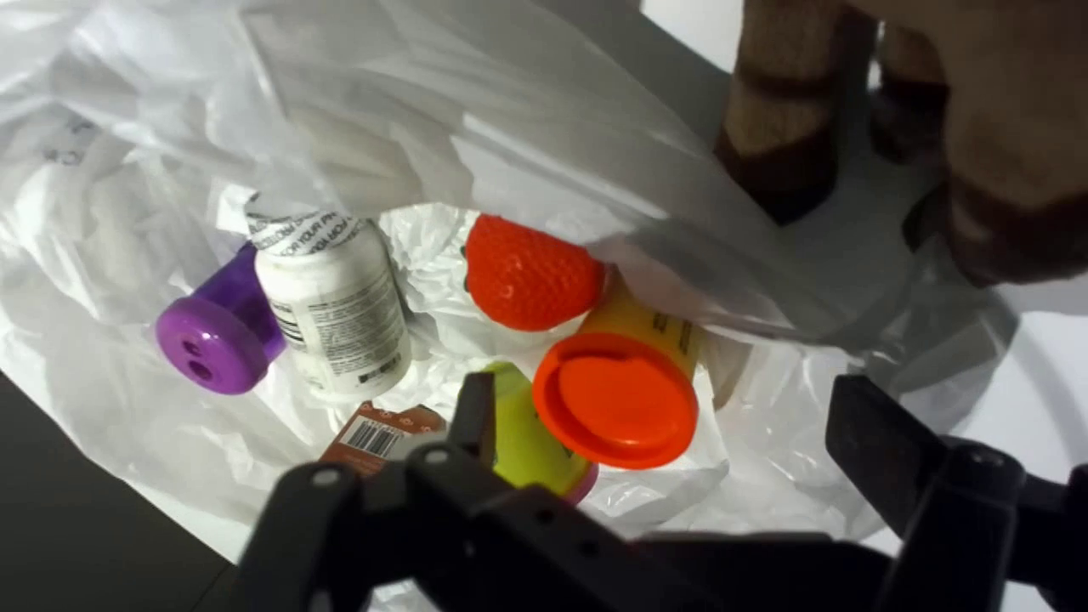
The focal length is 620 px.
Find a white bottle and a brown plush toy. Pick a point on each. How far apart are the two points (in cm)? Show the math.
White bottle: pixel (323, 260), depth ≈ 21.5 cm
Brown plush toy: pixel (980, 103), depth ≈ 8.6 cm
Difference in the image plane ≈ 13.7 cm
Depth difference = 21.5 − 8.6 = 12.9 cm
Straight-line distance = √(difference in the image plane² + depth difference²) = √(13.7² + 12.9²) = 18.8 cm
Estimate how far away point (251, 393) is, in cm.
31.1
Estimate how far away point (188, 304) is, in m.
0.24
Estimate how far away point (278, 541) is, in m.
0.09
